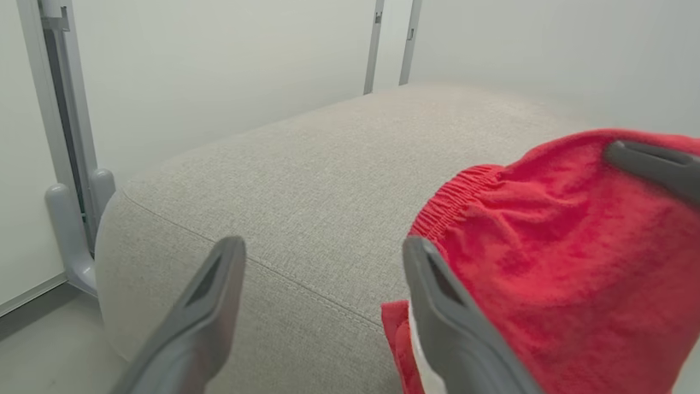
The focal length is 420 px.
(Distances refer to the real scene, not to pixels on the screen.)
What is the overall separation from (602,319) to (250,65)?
3.089 feet

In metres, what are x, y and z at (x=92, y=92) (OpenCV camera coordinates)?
(-0.418, -0.170, 0.664)

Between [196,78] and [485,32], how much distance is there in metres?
0.858

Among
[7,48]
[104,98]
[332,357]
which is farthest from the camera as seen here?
[104,98]

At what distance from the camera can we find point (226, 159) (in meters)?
0.506

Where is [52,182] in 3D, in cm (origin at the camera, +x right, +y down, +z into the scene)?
(-47.6, -2.4, 64.3)

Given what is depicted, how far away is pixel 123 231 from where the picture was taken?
17.34 inches

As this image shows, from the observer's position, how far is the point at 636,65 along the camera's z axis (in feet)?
3.449

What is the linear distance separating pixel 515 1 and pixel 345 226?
1.083m

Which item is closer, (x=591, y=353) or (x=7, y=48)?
(x=591, y=353)

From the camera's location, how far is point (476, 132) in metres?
0.657

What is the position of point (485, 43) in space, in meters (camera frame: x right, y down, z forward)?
(0.403, -0.458, 1.268)

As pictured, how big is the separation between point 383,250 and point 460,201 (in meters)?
0.174

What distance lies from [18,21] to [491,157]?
0.665 metres

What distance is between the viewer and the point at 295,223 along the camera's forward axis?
0.390m

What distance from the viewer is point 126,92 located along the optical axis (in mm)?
715

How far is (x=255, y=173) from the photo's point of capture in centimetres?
46.9

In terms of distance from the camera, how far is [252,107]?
1.025m

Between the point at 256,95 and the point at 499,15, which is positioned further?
the point at 499,15

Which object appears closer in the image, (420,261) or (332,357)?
(420,261)

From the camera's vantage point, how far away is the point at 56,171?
64.6 centimetres

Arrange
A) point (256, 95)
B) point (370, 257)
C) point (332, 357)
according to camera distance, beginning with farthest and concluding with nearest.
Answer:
point (256, 95), point (370, 257), point (332, 357)

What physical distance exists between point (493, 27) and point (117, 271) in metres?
1.190
